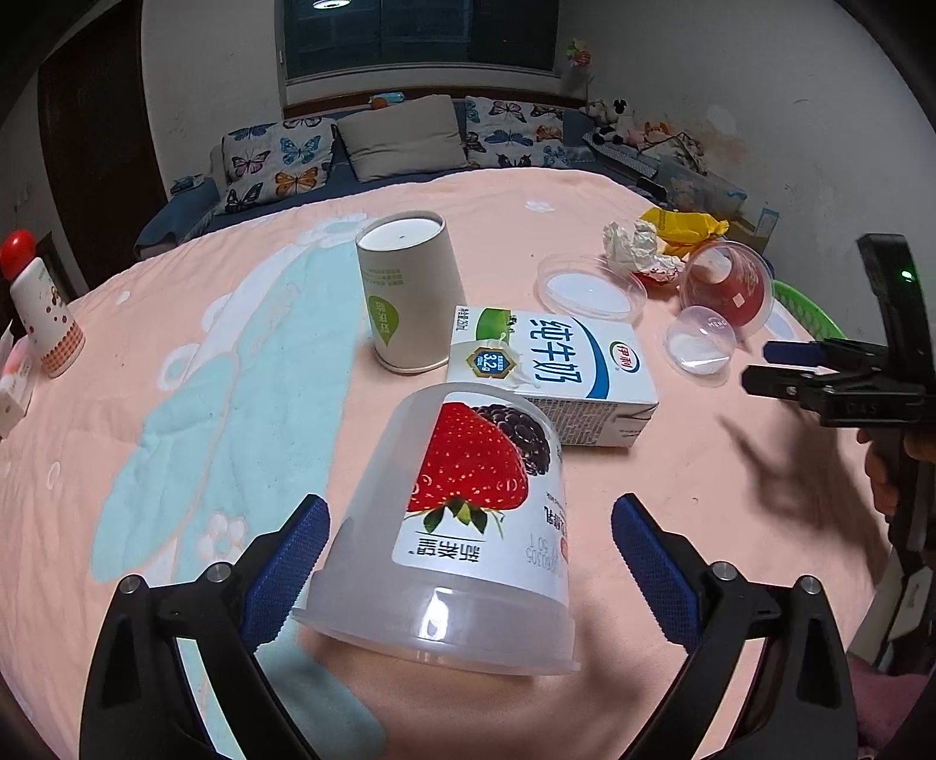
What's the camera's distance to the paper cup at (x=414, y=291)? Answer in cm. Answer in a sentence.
Seen from the camera, the paper cup at (x=414, y=291) lies at a depth of 19.0 cm.

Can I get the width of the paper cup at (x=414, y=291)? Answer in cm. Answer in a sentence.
To fit around the paper cup at (x=414, y=291), the fingers should spread 5.7 cm.

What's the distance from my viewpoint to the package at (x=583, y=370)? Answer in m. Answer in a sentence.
Relative to the camera, the package at (x=583, y=370) sits at a depth of 0.174 m.

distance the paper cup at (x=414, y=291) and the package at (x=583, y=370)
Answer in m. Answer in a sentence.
Taking depth into account, the paper cup at (x=414, y=291) and the package at (x=583, y=370) are 0.099 m apart.

